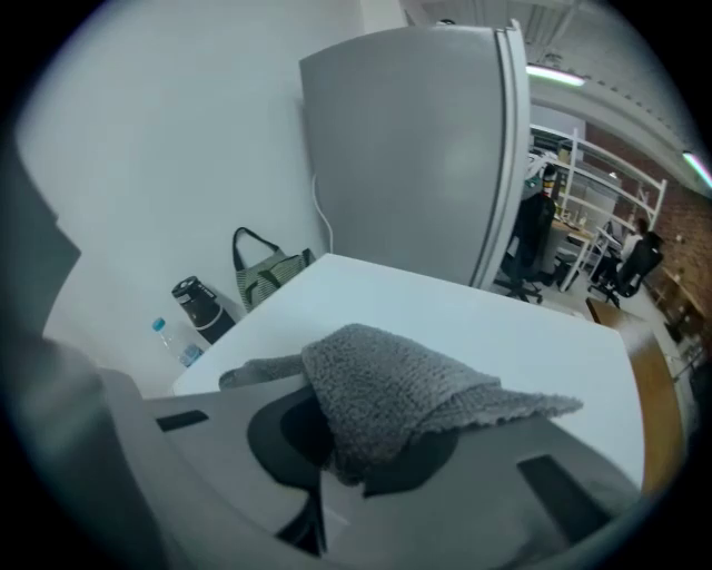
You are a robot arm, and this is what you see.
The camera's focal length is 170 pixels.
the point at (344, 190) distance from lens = 17.2 inches
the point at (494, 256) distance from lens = 14.4 inches
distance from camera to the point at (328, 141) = 14.3 inches
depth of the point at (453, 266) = 17.4 inches
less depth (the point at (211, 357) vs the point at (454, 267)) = the point at (211, 357)
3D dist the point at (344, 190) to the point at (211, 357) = 18.4 inches
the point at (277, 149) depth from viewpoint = 16.9 inches
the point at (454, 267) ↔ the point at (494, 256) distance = 4.5 inches
